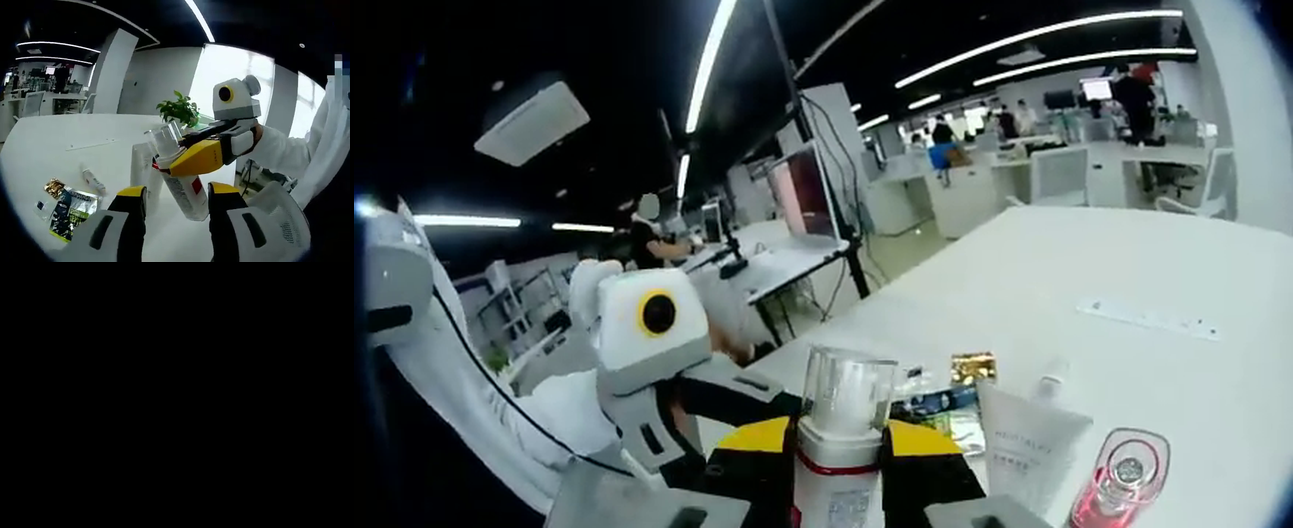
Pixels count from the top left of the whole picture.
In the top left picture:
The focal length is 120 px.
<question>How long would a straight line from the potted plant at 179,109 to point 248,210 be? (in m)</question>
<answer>The distance from the potted plant at 179,109 to point 248,210 is 0.932m.</answer>
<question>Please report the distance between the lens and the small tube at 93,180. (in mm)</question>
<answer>The depth of the small tube at 93,180 is 222mm.</answer>
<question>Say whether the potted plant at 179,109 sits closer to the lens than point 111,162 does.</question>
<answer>no</answer>
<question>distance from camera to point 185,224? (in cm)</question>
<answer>Point 185,224 sits 21.3cm from the camera.</answer>
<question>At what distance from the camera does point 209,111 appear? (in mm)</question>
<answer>Looking through the camera, point 209,111 is about 2399mm away.</answer>
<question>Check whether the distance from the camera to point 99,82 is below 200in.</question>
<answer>yes</answer>
